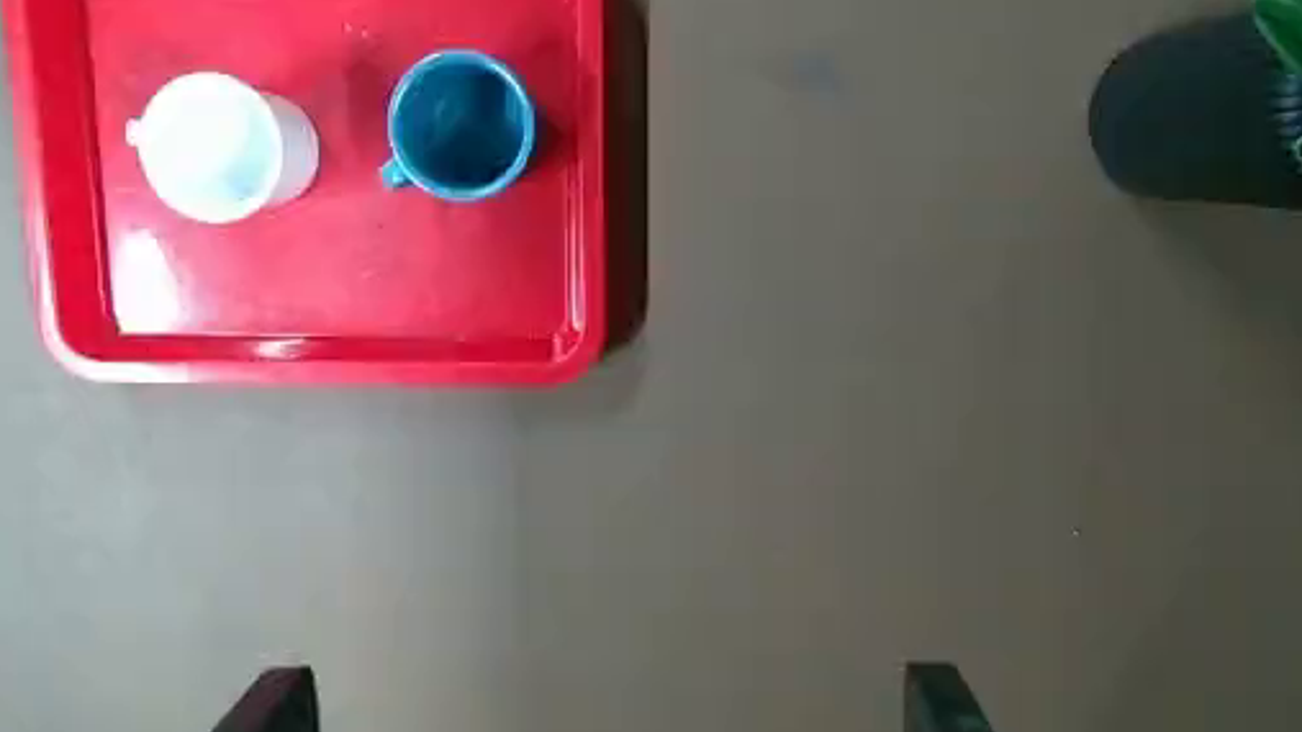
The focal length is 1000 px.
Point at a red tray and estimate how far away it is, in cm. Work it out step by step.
Position in the image: (358, 281)
Edge pixels: (19, 145), (602, 145)
Apparent span = 602 - 19 = 583 px
True span ≈ 33.0 cm
Distance = focal length · true span / apparent span = 1000 · 33.0 / 583 = 56.6 cm
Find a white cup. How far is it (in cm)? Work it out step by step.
Position in the image: (227, 152)
Edge pixels: (147, 181), (297, 106)
Apparent span = √((297 - 147)² + (181 - 106)²) = 168 px
True span ≈ 8.7 cm
Distance = focal length · true span / apparent span = 1000 · 8.7 / 168 = 51.8 cm
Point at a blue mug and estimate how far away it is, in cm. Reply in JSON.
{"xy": [460, 114], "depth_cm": 56.5}
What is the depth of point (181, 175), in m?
0.529
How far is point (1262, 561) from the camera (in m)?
0.611
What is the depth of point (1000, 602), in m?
0.619
